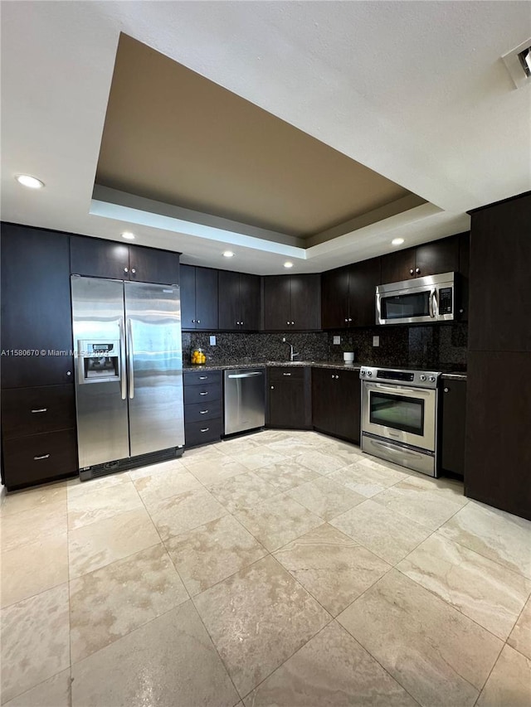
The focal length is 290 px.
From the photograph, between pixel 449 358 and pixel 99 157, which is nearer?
pixel 99 157

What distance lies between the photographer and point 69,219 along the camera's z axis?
2289mm

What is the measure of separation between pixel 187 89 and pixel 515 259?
7.67ft

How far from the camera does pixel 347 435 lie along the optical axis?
3527 mm

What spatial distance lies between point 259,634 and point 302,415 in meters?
2.81

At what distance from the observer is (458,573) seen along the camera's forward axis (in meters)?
1.56

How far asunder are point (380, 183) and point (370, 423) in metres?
2.34

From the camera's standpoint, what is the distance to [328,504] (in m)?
2.22

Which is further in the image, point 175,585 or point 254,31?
point 175,585

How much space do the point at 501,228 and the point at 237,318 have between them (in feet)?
9.59

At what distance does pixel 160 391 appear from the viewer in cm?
306

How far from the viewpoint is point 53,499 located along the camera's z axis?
2.36 metres

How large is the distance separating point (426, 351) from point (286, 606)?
9.48ft

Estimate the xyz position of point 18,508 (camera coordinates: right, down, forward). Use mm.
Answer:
(-1912, 1202, 2238)

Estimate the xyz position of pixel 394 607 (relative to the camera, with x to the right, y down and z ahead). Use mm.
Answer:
(612, 1208, 1370)

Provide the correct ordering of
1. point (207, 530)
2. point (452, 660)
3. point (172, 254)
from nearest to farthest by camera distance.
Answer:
point (452, 660) < point (207, 530) < point (172, 254)

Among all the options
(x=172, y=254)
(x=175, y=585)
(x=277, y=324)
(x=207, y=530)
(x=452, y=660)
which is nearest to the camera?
(x=452, y=660)

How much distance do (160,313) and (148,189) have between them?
113cm

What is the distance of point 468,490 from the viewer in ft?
7.55

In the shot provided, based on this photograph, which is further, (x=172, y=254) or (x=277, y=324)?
(x=277, y=324)

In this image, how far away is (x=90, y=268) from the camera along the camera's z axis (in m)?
2.67

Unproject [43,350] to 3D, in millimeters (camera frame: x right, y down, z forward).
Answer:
(-1935, -29, 2520)

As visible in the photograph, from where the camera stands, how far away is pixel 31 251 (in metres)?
2.46
